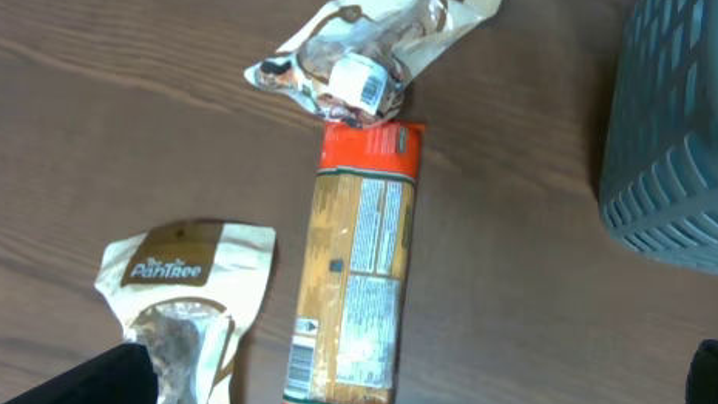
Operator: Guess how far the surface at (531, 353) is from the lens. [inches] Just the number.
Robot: 16
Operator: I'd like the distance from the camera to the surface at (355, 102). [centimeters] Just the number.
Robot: 41
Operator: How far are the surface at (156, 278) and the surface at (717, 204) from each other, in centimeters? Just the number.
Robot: 37
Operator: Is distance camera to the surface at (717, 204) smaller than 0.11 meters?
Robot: no
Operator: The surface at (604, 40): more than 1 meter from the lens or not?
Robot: no
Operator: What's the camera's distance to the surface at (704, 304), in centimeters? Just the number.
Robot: 39
